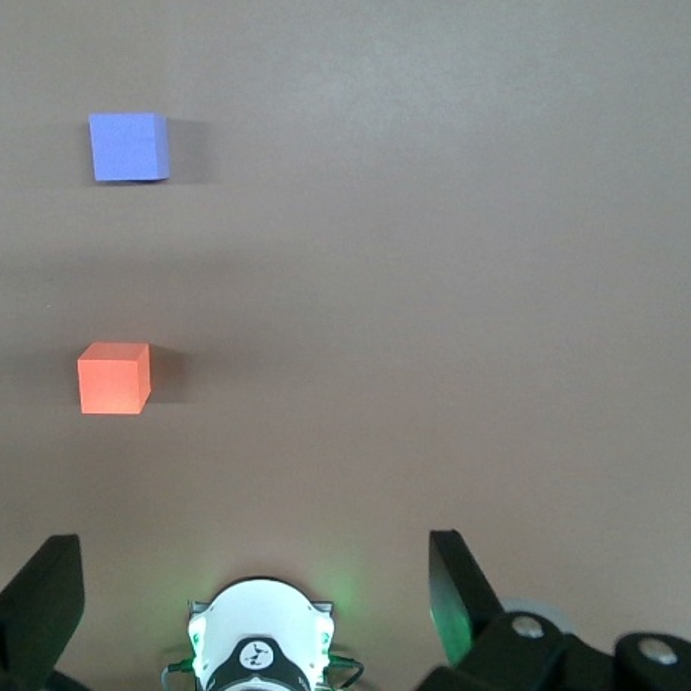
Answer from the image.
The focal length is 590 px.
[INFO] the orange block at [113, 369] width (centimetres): 7.0
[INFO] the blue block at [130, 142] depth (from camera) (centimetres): 54.8
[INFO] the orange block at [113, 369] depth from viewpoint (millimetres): 613
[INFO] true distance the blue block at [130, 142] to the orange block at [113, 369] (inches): 9.0
